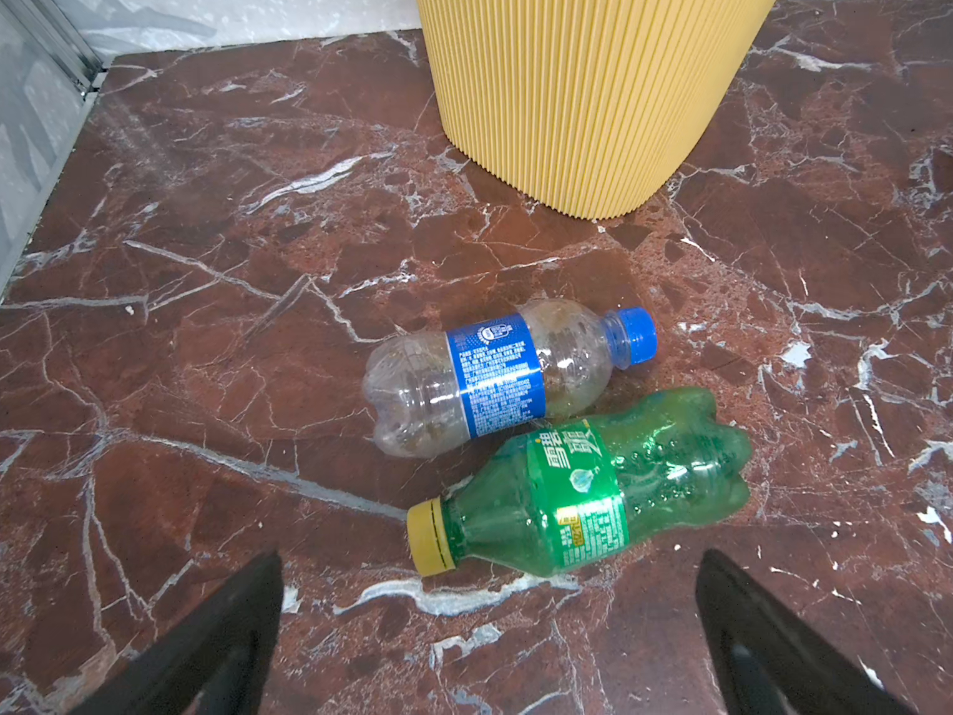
Along the gripper's pointing direction, the green bottle at (591, 484) lies ahead of the fingertips by 72 mm.
